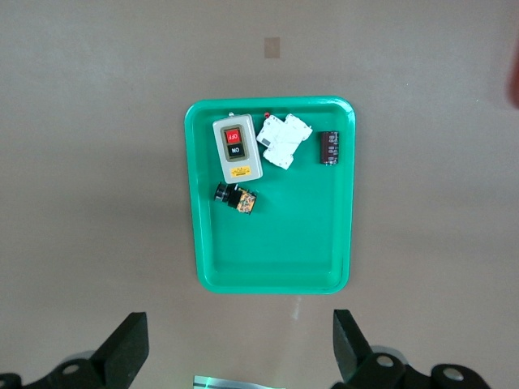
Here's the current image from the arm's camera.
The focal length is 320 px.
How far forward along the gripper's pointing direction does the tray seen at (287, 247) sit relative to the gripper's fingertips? It's 390 millimetres.
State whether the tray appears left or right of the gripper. Right!
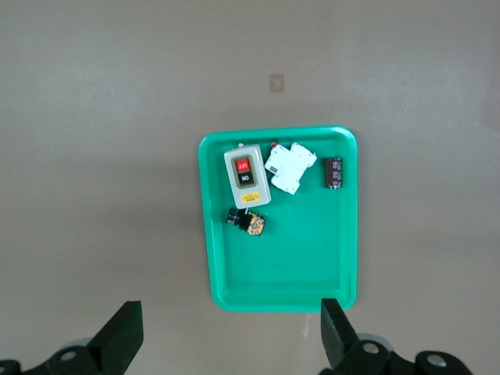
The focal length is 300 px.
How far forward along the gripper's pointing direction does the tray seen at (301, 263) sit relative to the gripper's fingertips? It's 387 millimetres.
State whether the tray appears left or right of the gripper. Right!
